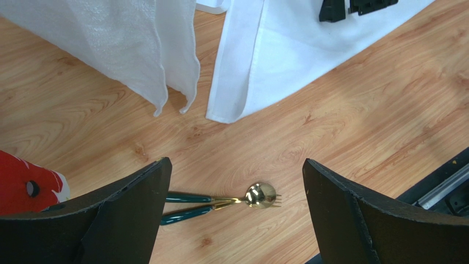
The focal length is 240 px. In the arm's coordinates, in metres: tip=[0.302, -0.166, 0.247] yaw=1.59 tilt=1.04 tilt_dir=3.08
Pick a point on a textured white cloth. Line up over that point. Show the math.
Textured white cloth: at (280, 48)
Where the gripper would land: (215, 168)
Offset right in the picture ≈ 0.110 m
Offset up in the picture ≈ 0.214 m
Picture right, in the arm's axes = (cos(yaw), sin(yaw)) = (cos(1.59), sin(1.59)) = (-0.019, 1.000)
Picture up, in the arm's axes = (-sin(yaw), cos(yaw)) = (-1.000, -0.019)
Move = offset right · picture right + offset up · picture up = 0.110 · (-0.019, 1.000) + 0.214 · (-1.000, -0.019) = (-0.216, 0.106) m
Goal = tip + move = (0.302, -0.166) + (-0.216, 0.106) = (0.086, -0.060) m
Length of the move = √((-0.216)² + 0.106²) = 0.241 m
Lined up already (within 0.02 m)? 0.241 ≥ 0.02, so no
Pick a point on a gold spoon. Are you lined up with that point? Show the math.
Gold spoon: at (259, 198)
Where the gripper would land: (215, 168)
Offset right in the picture ≈ 0.072 m
Offset up in the picture ≈ -0.045 m
Picture right, in the arm's axes = (cos(yaw), sin(yaw)) = (cos(1.59), sin(1.59)) = (-0.019, 1.000)
Picture up, in the arm's axes = (-sin(yaw), cos(yaw)) = (-1.000, -0.019)
Move = offset right · picture right + offset up · picture up = 0.072 · (-0.019, 1.000) + (-0.045) · (-1.000, -0.019) = (0.044, 0.073) m
Goal = tip + move = (0.302, -0.166) + (0.044, 0.073) = (0.346, -0.093) m
Length of the move = √(0.044² + 0.073²) = 0.085 m
Lined up (within 0.02 m)? 0.085 ≥ 0.02, so no
